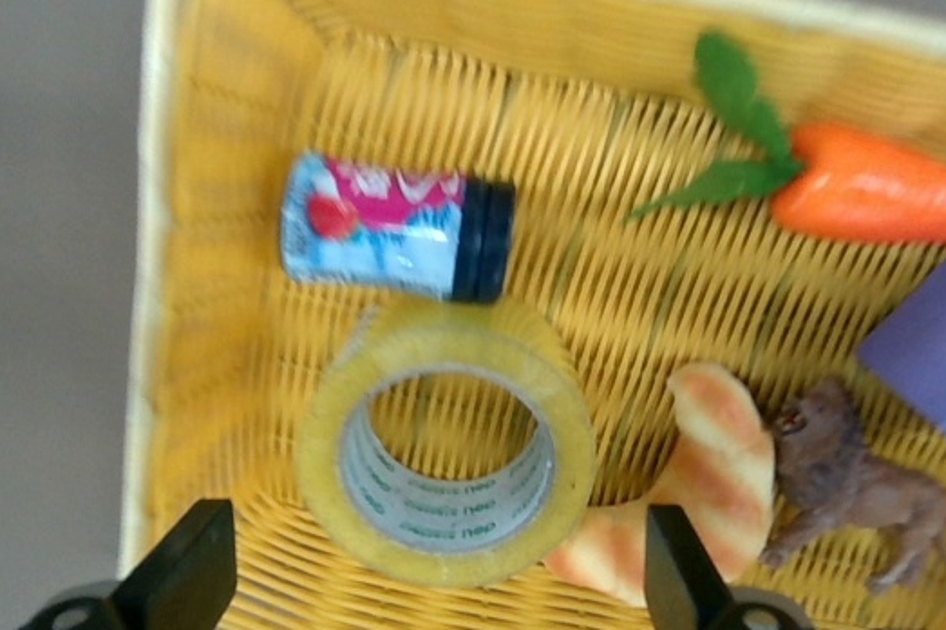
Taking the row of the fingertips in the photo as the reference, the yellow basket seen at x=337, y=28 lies above it.
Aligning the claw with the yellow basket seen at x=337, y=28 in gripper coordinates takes 1.8 in to the left and 5.3 in up.
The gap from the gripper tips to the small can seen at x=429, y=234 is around 4.1 in.
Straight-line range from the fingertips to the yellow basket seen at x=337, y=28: 7.1 in.
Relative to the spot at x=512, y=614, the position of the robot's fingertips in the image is higher.
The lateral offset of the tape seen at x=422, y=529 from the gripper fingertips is 0.6 in to the left.
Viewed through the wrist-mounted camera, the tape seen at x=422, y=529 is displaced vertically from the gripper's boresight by 2.3 in down.
